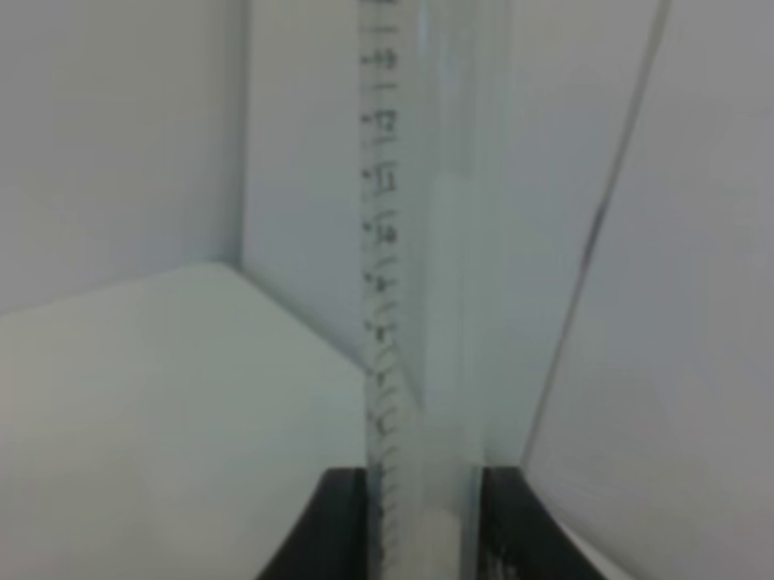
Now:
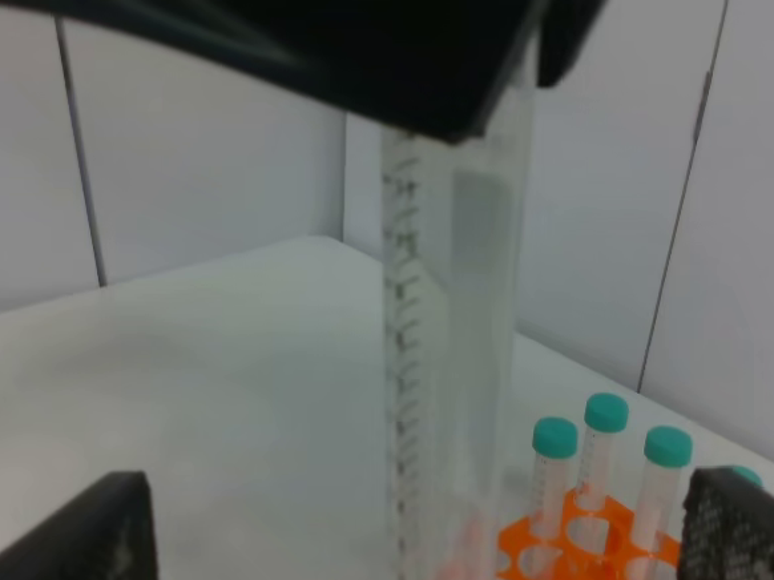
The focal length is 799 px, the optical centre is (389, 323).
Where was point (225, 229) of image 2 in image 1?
[108, 255]
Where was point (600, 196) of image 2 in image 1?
[494, 285]
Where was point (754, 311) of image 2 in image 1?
[627, 434]
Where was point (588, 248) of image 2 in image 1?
[479, 331]
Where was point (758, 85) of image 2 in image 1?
[652, 223]
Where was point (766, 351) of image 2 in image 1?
[634, 473]
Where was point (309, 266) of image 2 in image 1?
[198, 299]
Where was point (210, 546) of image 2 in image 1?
out of view
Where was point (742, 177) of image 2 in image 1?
[628, 306]
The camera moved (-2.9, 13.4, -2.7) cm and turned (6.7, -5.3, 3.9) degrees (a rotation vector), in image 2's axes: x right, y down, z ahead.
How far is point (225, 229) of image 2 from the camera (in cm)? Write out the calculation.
In image 1: (108, 255)
Lens distortion: small
Without the rotation = (108, 255) rotated by (-6.7, 5.3, -3.9) degrees = (188, 365)
Disparity in y = 365 - 229 = 136 px
Pixels from centre = 365 - 323 = 42 px
Depth = (focal length × move down - pixels from centre × move ahead) / disparity = (799 × 13.4 - 42 × (-2.7)) / 136 = (10706.6 - (-113.4)) / 136 = 10820 / 136 = 79.6 cm
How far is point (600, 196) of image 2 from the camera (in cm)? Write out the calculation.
In image 1: (494, 285)
Lens distortion: small
Without the rotation = (494, 285) rotated by (-6.7, 5.3, -3.9) degrees = (571, 369)
Disparity in y = 369 - 196 = 173 px
Pixels from centre = 369 - 323 = 46 px
Depth = (focal length × move down - pixels from centre × move ahead) / disparity = (799 × 13.4 - 46 × (-2.7)) / 173 = (10706.6 - (-124.2)) / 173 = 10830.8 / 173 = 62.6 cm
